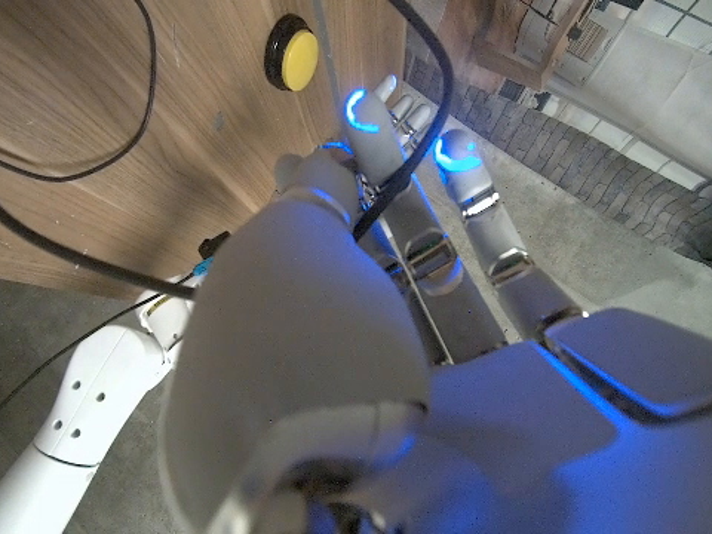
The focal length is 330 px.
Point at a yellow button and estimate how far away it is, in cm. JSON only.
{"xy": [295, 54], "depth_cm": 43.7}
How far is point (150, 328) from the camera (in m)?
0.34
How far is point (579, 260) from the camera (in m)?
0.82
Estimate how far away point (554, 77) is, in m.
0.64
